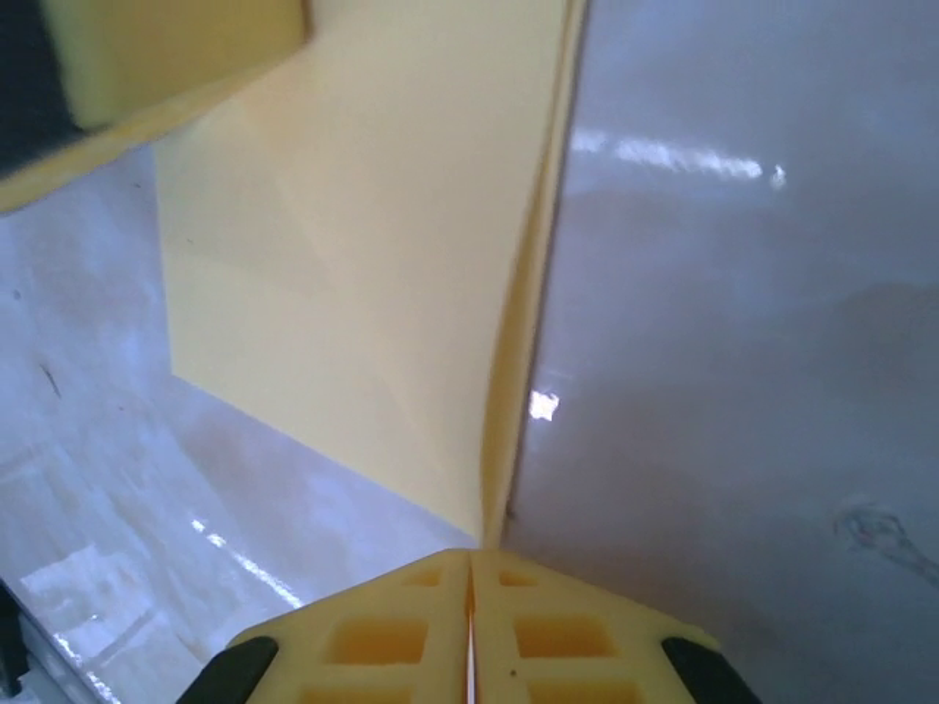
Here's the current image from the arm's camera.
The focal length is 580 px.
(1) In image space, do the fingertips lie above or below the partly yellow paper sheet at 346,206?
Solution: Below.
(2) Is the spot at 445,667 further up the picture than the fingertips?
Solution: No.
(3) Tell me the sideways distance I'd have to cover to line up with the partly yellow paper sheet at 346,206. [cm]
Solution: Left 2.1 cm.
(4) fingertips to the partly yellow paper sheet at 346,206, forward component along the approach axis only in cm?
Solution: 2.8 cm.
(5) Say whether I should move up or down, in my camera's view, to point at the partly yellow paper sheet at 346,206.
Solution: Up.
